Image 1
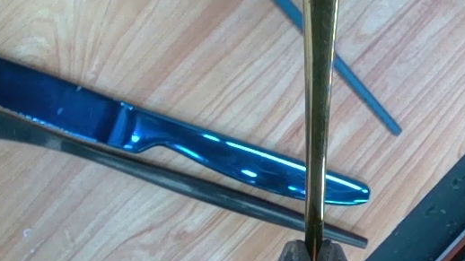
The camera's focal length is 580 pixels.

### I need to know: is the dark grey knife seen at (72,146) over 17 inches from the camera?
No.

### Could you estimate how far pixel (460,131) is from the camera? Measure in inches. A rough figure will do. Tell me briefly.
Close to 10 inches.

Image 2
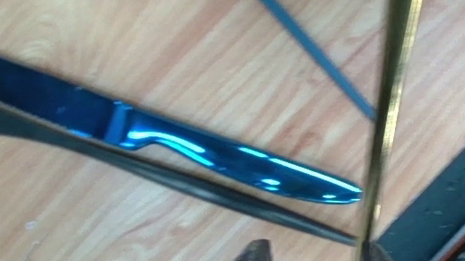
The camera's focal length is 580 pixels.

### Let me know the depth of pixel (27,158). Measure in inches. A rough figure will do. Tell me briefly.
Estimated at 11 inches.

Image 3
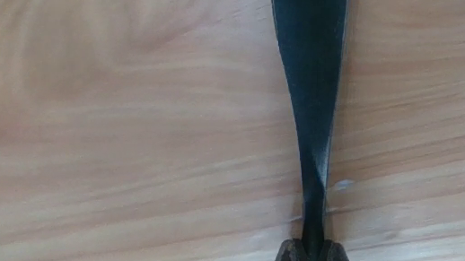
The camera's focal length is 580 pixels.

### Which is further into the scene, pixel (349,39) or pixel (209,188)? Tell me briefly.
Pixel (209,188) is more distant.

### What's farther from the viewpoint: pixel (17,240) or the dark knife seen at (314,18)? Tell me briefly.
Pixel (17,240) is further away.

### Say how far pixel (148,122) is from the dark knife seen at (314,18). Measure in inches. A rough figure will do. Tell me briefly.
Around 2 inches.

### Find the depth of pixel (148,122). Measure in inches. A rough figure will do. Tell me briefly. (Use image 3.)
6 inches from the camera.

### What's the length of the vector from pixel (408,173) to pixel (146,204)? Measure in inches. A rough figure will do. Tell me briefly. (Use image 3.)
That's roughly 3 inches.

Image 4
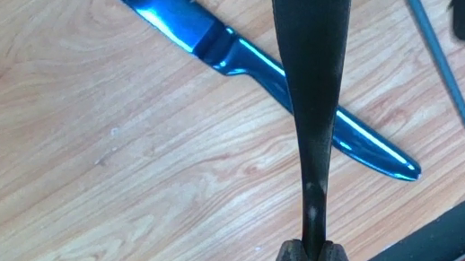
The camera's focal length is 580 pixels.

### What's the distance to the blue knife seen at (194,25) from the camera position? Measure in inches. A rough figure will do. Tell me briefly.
10 inches from the camera.

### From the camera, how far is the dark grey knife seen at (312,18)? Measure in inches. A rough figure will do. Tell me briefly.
5 inches from the camera.

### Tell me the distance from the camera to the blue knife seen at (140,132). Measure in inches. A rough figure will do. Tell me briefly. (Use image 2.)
The depth is 10 inches.

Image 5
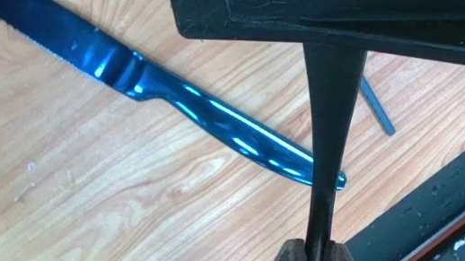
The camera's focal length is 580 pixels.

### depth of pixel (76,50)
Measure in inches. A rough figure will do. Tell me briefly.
Close to 10 inches.

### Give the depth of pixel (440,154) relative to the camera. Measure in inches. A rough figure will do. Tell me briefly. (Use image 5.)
11 inches, roughly.

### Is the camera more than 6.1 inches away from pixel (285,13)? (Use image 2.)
Yes.

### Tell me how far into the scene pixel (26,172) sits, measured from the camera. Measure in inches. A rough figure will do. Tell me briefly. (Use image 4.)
Looks like 11 inches.

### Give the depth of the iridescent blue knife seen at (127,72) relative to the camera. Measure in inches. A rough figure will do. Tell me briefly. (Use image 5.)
It's 10 inches away.

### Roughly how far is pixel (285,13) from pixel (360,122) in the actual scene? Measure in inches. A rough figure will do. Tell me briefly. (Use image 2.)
Looks like 2 inches.

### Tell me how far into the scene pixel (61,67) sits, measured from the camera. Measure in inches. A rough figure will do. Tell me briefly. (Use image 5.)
It's about 11 inches away.

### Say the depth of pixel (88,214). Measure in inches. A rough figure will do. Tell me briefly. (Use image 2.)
The depth is 11 inches.

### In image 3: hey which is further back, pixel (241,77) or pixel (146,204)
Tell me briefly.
Probably pixel (146,204).

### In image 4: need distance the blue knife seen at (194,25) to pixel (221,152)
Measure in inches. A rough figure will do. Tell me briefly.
Somewhere around 2 inches.

